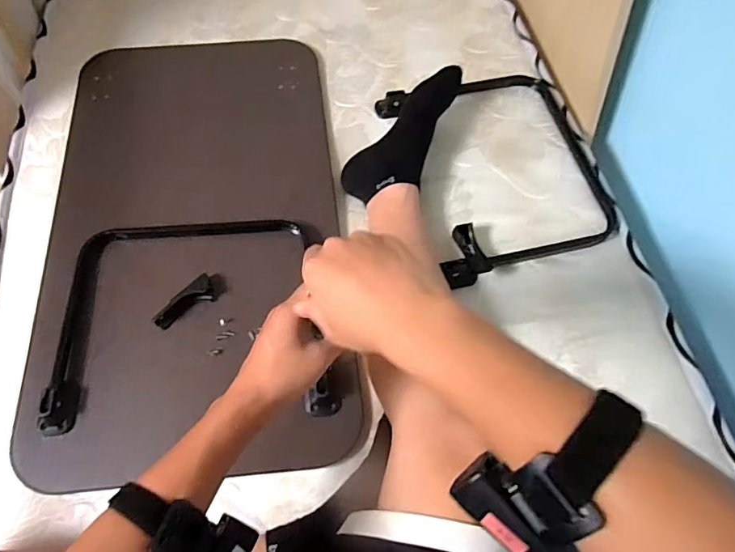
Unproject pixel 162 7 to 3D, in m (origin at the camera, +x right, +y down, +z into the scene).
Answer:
(-0.390, -0.506, 0.844)

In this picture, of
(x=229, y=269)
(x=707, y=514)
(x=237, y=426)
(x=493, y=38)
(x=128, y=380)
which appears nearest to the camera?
(x=707, y=514)

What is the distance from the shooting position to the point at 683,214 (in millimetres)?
650

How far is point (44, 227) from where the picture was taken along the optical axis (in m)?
0.603

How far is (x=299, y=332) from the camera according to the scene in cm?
38.3

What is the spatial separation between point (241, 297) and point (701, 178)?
59.2 cm

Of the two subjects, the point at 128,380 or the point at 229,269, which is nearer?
the point at 128,380

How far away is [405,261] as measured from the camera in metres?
0.299

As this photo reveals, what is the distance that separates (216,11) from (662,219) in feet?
2.705

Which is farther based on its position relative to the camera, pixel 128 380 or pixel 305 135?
pixel 305 135

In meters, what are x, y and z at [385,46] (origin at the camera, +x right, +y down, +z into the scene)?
(0.027, -0.396, 0.812)

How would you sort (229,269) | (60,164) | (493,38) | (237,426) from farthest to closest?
(493,38)
(60,164)
(229,269)
(237,426)

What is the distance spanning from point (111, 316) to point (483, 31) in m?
0.738

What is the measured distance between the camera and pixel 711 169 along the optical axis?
24.19 inches

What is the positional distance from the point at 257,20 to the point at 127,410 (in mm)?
720

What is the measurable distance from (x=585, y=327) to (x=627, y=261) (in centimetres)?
10.4

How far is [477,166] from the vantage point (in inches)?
27.59

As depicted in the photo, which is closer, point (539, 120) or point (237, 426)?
point (237, 426)

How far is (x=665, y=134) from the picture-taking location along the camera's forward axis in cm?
66.7

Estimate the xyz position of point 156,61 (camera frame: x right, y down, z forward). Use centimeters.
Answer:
(-36.3, -36.8, 76.5)

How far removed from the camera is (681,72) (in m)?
0.638

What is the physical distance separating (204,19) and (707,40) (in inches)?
30.49

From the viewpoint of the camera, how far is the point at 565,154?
2.291 ft
